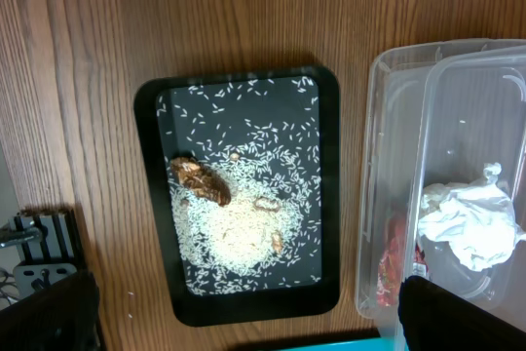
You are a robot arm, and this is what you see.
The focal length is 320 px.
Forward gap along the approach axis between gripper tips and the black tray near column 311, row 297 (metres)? About 0.217 m along the axis.
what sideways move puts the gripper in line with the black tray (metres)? Something like 0.075 m right.
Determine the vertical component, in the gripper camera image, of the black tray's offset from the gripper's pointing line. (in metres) About 0.238 m down.
